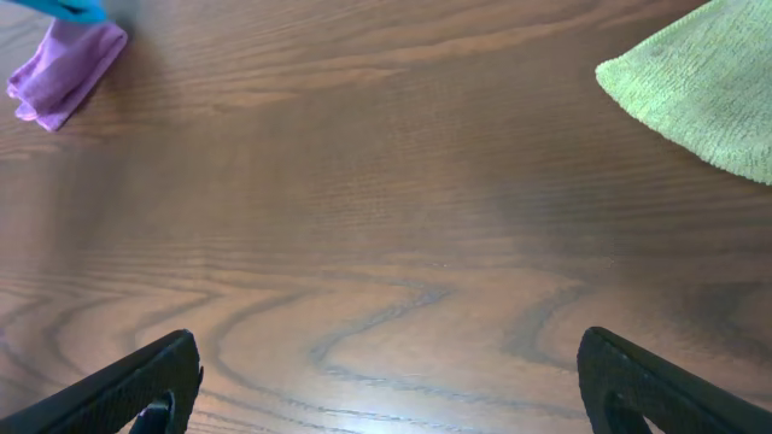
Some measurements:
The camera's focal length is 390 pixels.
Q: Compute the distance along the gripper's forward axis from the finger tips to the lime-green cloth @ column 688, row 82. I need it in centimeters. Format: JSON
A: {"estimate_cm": 16.3}
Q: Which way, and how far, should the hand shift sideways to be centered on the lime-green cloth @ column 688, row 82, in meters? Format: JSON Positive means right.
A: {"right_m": 0.174}
